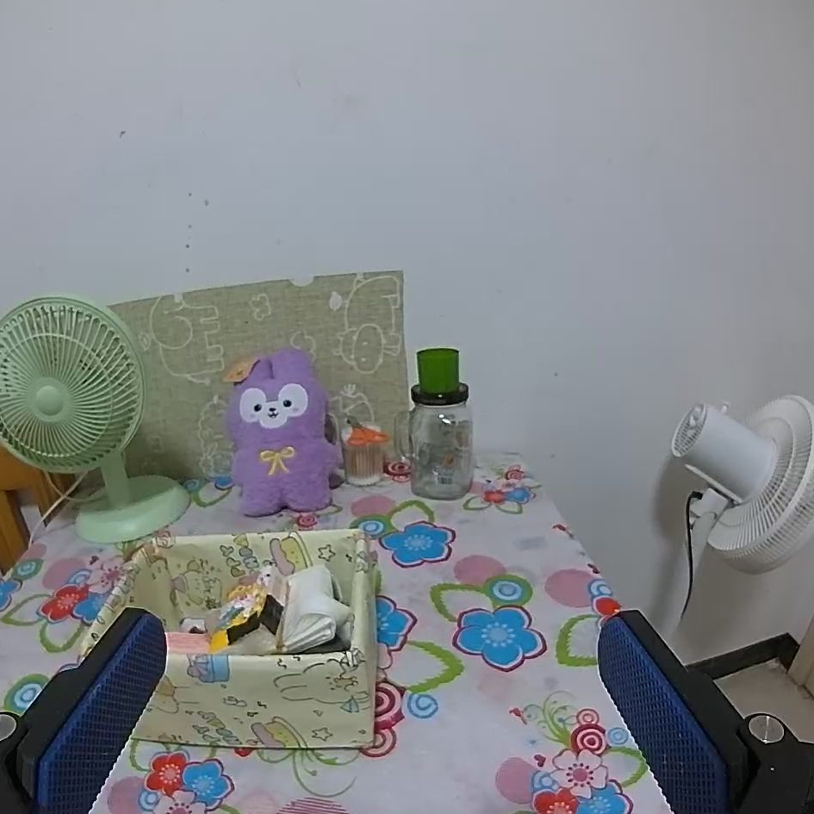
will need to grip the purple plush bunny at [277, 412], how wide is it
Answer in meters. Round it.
0.13 m

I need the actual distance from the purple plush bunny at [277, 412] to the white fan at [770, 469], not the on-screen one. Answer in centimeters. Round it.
72 cm

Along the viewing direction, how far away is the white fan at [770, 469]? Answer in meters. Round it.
0.64 m

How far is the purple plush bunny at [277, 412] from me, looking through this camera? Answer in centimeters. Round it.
68 cm

